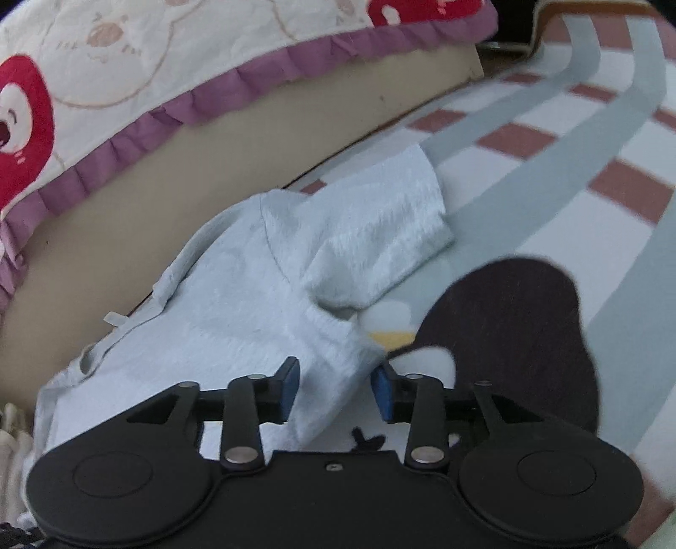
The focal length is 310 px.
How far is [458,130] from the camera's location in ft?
1.011

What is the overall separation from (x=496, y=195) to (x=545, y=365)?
0.146m

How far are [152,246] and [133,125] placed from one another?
16.6 cm

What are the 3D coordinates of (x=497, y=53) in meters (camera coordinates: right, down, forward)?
(0.358, -0.521, 0.463)

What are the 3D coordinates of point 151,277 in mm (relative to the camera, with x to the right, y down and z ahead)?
(-257, -23, 396)

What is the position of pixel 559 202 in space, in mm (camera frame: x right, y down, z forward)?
(166, -66, 179)

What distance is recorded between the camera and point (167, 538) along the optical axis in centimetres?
3.4

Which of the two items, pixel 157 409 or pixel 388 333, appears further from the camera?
pixel 388 333

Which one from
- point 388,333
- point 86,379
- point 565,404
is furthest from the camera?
point 86,379

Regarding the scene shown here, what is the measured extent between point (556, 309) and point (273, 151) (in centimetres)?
36.2

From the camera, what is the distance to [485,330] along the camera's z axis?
0.155 meters

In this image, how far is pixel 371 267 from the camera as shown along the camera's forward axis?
20.9 centimetres

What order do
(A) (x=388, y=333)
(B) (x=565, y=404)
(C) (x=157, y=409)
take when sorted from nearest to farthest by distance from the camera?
1. (C) (x=157, y=409)
2. (B) (x=565, y=404)
3. (A) (x=388, y=333)

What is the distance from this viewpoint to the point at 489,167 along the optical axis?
0.242 metres

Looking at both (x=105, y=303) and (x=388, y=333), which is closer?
(x=388, y=333)

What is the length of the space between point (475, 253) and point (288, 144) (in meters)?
0.292

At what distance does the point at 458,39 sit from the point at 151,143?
46.0 centimetres

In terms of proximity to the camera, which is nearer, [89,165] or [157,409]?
[157,409]

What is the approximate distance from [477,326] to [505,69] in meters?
0.533

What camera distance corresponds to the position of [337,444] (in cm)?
13.7

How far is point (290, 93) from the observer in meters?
0.337

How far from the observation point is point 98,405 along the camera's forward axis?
275 mm

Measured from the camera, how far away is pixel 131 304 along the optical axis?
401 mm
